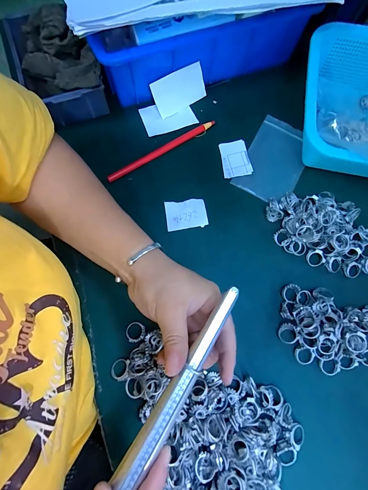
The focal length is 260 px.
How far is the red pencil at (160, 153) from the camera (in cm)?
35.3
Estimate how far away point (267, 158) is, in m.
0.355
